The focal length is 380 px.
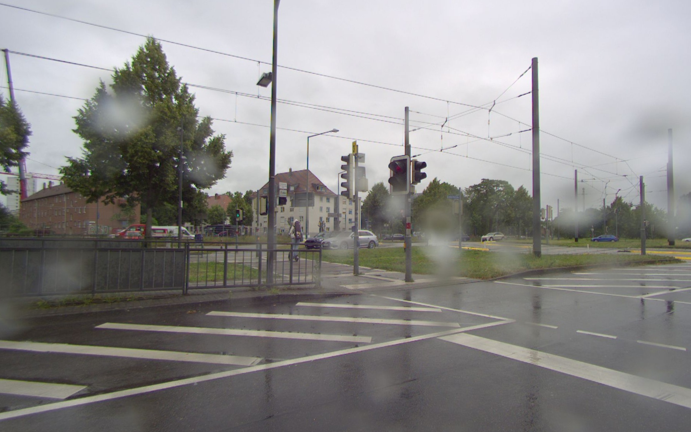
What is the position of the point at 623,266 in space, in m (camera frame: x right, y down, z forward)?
(9.42, 1.66, 13.00)

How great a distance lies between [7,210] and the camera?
79045 mm

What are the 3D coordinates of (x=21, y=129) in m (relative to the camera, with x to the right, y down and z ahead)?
(-21.26, -5.46, 25.16)

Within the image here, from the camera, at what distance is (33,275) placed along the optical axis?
5943mm

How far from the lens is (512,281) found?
9.77 metres

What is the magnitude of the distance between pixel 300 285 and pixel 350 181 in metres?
4.64

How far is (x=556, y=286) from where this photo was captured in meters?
8.88

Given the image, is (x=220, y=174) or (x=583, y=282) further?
(x=220, y=174)

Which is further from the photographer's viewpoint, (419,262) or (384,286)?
(419,262)

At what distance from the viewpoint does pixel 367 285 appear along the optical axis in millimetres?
8870

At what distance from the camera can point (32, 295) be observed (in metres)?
6.06

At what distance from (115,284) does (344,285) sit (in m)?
4.60

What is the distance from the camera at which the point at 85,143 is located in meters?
26.4

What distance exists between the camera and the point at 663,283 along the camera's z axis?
31.0 feet

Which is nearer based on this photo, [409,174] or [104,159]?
[409,174]

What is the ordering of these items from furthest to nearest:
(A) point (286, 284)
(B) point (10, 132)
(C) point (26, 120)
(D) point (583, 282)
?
(C) point (26, 120), (B) point (10, 132), (D) point (583, 282), (A) point (286, 284)

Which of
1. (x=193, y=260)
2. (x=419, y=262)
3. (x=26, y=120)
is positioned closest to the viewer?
(x=419, y=262)

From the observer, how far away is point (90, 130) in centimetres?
2529

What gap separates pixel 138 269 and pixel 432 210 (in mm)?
71196

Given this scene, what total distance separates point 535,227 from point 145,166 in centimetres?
2596

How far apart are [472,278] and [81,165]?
26.9 metres

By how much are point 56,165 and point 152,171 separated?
226 inches

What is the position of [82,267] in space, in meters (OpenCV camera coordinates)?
(-4.33, 0.81, 6.29)
